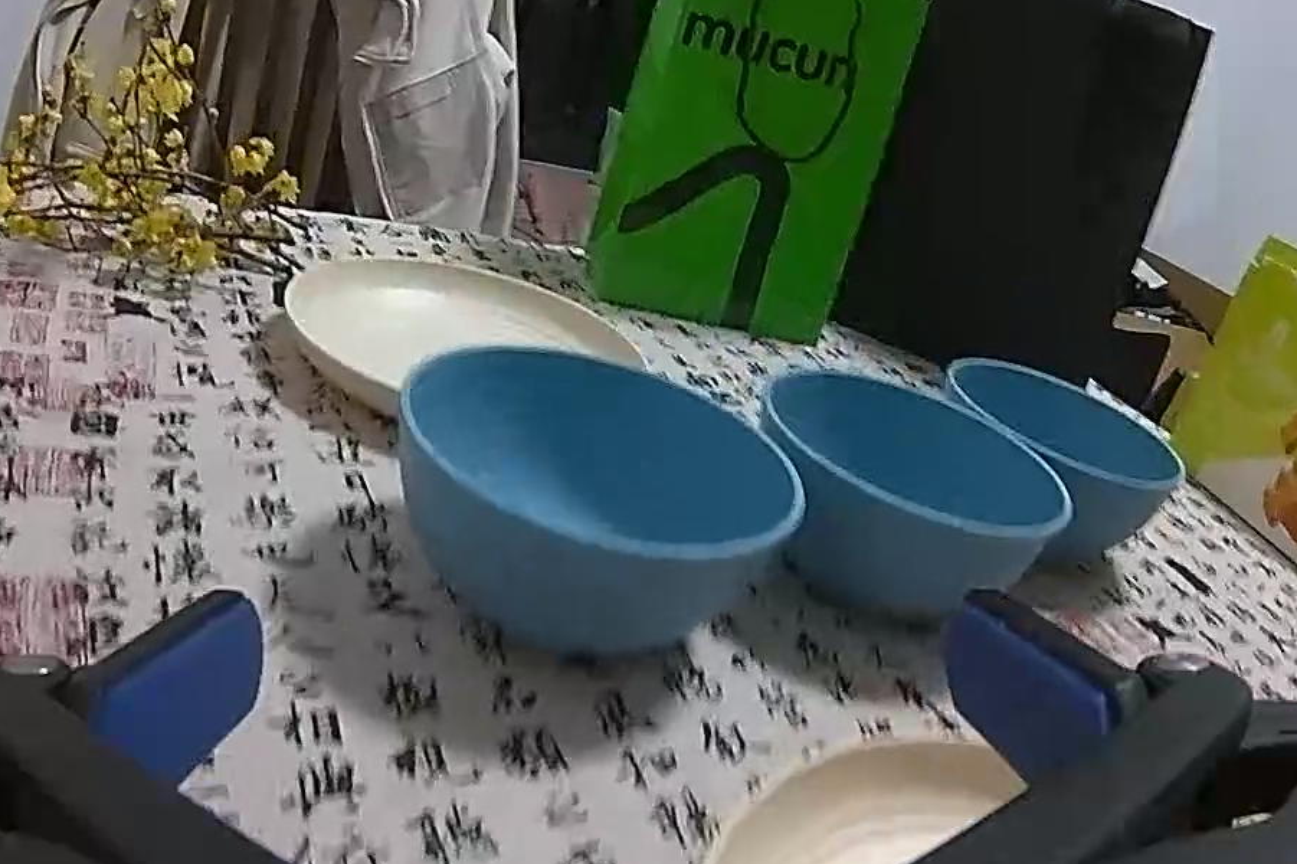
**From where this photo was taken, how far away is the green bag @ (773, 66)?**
72.2 centimeters

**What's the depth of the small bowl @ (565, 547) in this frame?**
32.6 centimeters

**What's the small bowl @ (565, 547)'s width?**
12.9 centimeters

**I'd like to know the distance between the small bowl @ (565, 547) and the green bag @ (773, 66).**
48.5 centimeters

